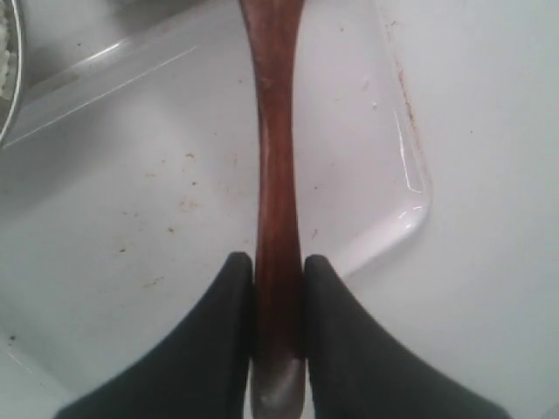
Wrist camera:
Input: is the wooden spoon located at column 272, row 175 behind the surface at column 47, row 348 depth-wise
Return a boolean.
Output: False
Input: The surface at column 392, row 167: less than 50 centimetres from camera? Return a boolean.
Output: True
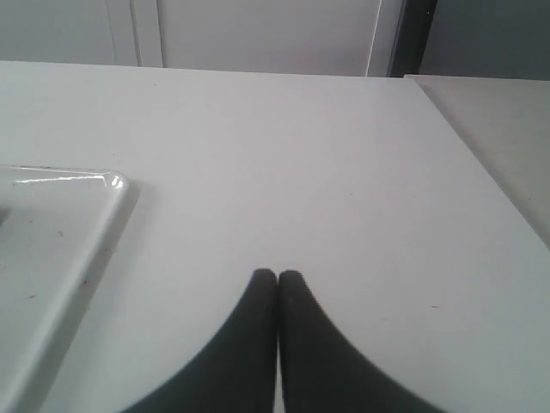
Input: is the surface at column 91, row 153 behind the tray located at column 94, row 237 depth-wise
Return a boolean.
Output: True
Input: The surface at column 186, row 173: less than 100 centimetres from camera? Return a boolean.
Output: True
